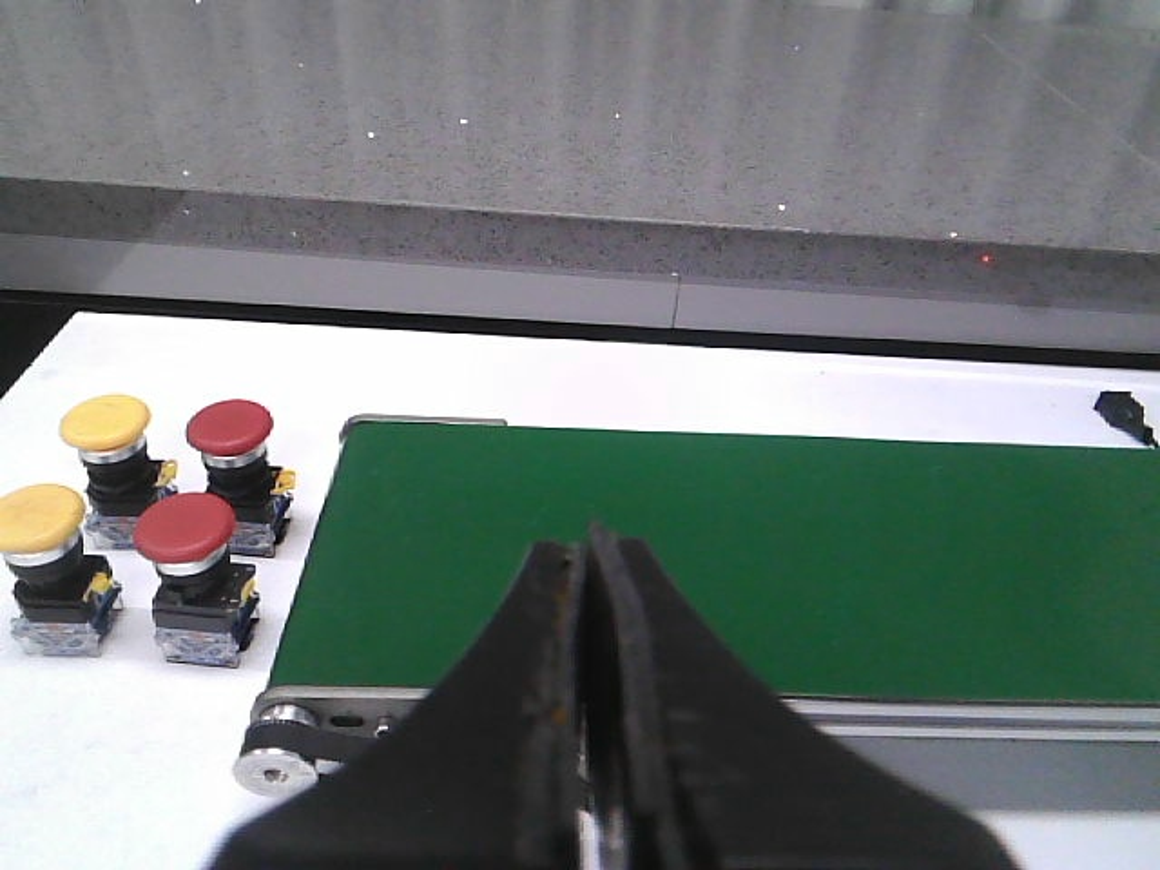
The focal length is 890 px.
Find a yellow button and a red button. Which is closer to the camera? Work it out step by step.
Yellow button: at (42, 515), depth ≈ 36.2 cm
Red button: at (231, 426), depth ≈ 41.6 cm
Compare the depths: 36.2 < 41.6
Closer: yellow button
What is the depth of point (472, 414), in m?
0.555
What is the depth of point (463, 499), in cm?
39.5
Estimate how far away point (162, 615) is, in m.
0.377
